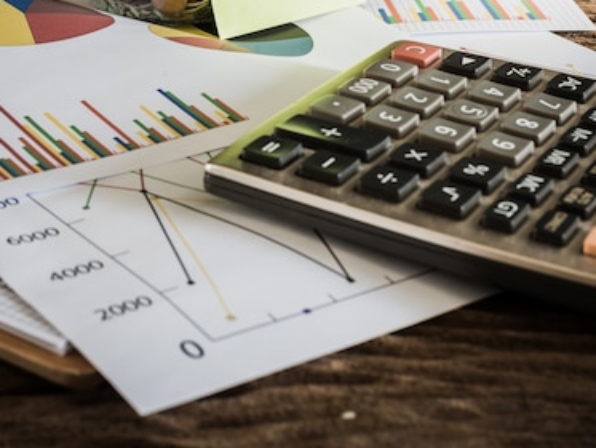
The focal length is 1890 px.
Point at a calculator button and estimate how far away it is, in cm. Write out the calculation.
Location: (334, 136)
Edges: (278, 125), (387, 146)
Apparent span = √((387 − 278)² + (146 − 125)²) = 111 px
Physical span ≈ 3.9 cm
Distance = focal length × physical span ÷ apparent span = 1890 × 3.9 ÷ 111 = 66.4 cm
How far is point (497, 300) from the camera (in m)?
0.63
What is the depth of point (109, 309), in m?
0.61
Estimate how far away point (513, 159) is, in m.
0.66
